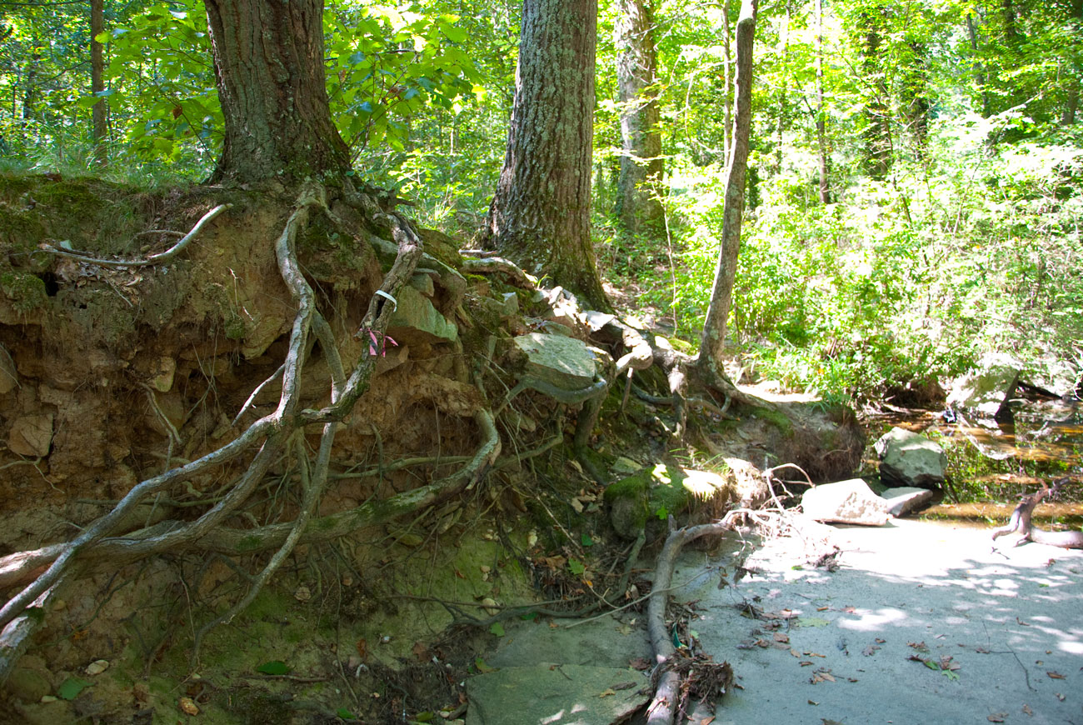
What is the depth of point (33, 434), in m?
2.98
